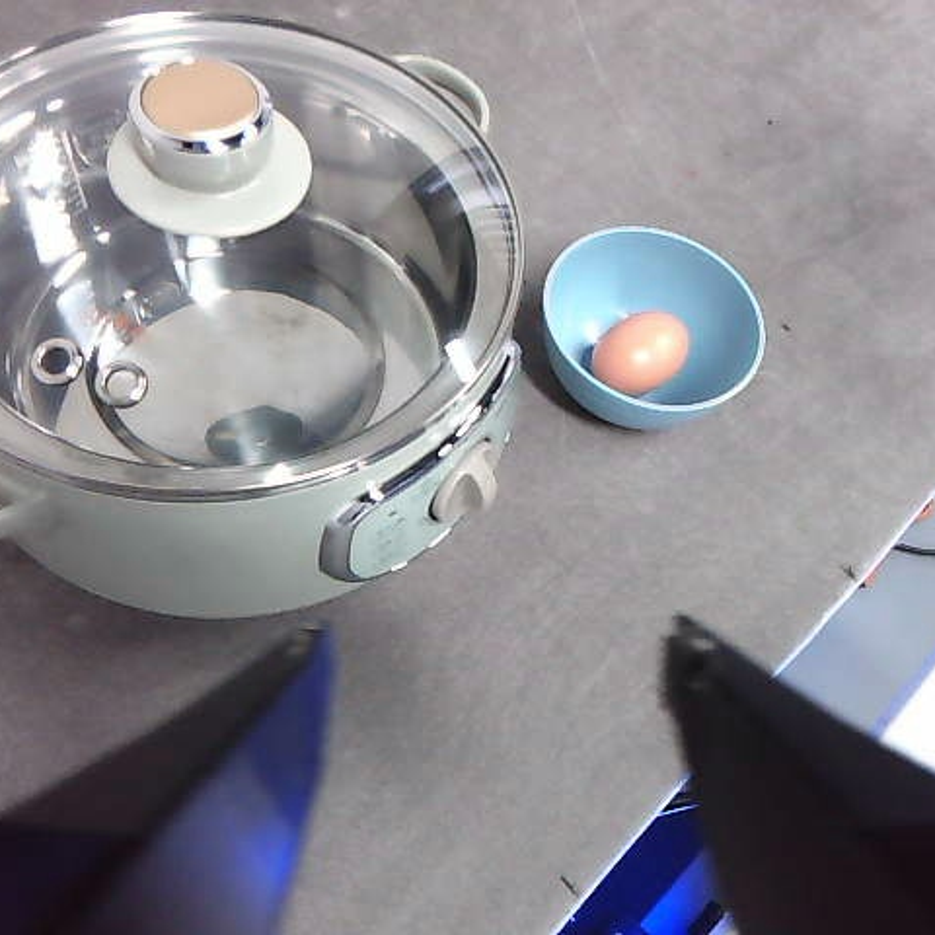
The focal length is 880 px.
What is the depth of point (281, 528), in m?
0.318
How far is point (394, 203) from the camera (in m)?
0.426
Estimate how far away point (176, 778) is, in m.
0.085
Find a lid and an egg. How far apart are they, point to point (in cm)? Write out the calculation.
Lid: pixel (248, 306), depth ~ 44.9 cm
Egg: pixel (643, 351), depth ~ 47.0 cm
Difference across the image ~ 20.5 cm
Depth difference = 47.0 - 44.9 = 2.1 cm
Straight-line distance = sqrt(difference across the image**2 + depth difference**2) = sqrt(20.5**2 + 2.1**2) = 20.6 cm
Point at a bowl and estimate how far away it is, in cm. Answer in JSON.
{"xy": [616, 273], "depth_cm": 49.7}
